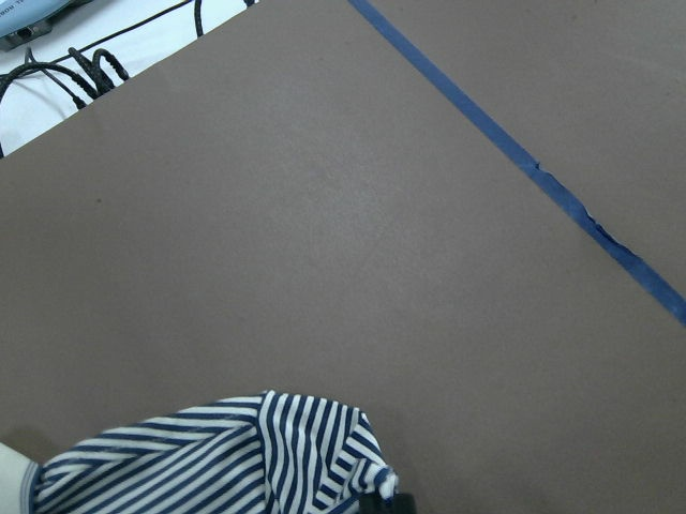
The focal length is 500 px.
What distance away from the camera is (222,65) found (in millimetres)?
337

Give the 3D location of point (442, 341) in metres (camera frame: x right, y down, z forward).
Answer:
(0.047, 0.042, 0.240)

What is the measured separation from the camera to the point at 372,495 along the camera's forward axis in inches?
7.12

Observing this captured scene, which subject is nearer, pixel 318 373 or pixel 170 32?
pixel 318 373

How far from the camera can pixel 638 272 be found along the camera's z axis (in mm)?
239

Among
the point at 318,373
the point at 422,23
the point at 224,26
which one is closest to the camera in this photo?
the point at 318,373

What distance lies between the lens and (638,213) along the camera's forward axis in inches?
9.89

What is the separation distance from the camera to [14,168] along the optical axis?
0.328 metres

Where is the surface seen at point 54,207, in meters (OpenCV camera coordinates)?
(-0.182, -0.030, 0.310)

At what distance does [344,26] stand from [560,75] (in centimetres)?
14.2

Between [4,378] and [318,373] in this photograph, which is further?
[4,378]

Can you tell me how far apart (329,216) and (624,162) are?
0.526ft

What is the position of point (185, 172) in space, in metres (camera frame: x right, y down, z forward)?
(-0.097, -0.051, 0.305)

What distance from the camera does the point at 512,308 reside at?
0.241 m

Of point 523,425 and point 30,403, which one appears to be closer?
point 523,425

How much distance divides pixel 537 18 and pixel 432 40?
0.066 metres

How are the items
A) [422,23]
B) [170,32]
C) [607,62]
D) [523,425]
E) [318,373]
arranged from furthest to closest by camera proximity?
[170,32] > [422,23] > [607,62] > [318,373] > [523,425]

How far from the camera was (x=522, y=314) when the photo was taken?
0.240m

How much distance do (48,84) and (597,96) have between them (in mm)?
501

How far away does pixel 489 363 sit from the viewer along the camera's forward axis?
0.764ft

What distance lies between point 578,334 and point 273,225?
0.166 m

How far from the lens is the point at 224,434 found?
8.97 inches
